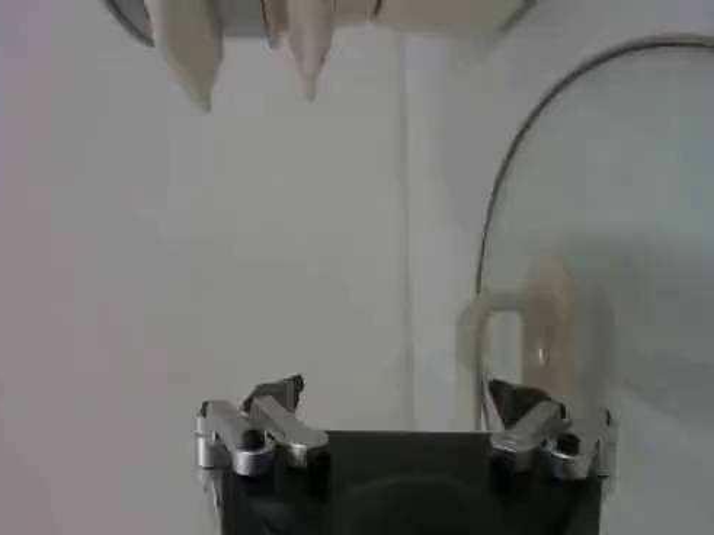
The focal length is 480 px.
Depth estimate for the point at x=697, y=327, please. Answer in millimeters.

171

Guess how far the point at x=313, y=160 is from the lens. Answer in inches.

22.9

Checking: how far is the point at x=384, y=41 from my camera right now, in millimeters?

563

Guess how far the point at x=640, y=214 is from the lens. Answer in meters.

0.194

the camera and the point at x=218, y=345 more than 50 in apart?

Nope.

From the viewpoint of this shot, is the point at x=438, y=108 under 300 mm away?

Nope.

